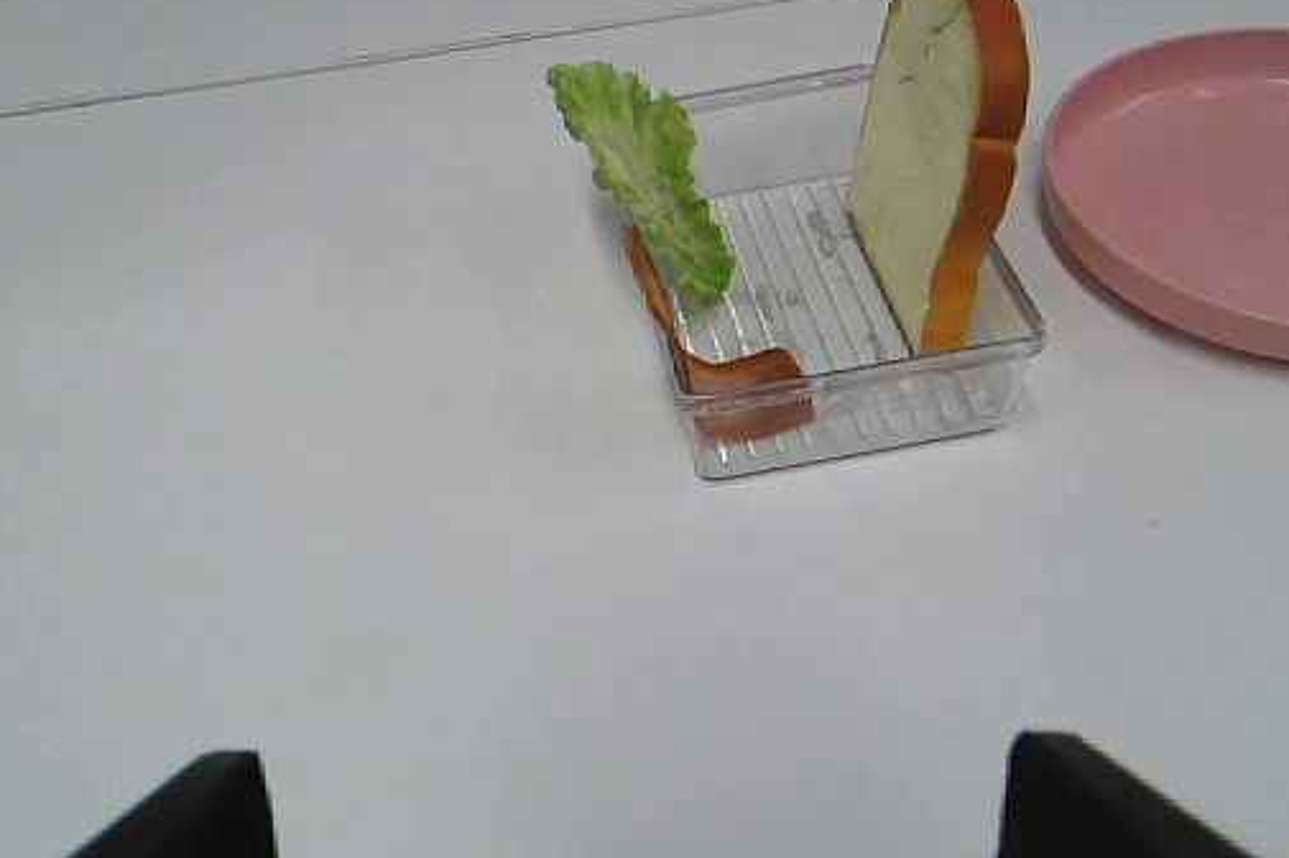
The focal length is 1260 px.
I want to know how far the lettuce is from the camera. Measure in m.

0.535 meters

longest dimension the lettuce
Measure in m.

0.112 meters

